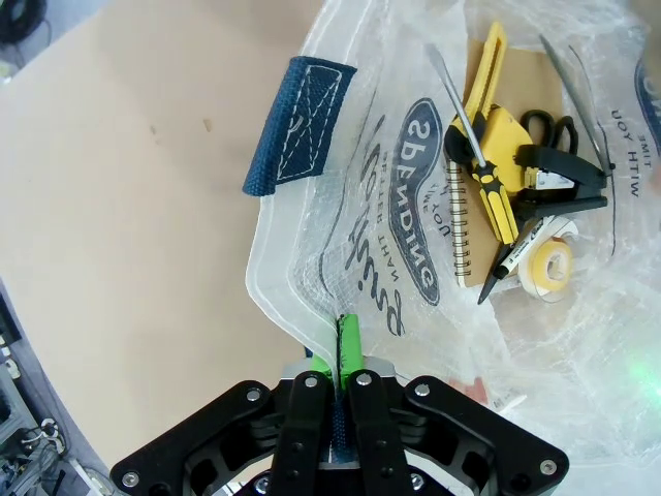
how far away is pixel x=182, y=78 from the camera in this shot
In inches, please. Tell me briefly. Depth: 12.4 in.
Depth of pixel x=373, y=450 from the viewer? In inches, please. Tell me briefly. 3.1 in from the camera.
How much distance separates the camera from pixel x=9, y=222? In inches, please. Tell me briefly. About 13.8 in.
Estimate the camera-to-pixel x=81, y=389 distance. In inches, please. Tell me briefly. That's 15.6 in.
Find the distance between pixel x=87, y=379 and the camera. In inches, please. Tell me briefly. Looks like 15.4 in.
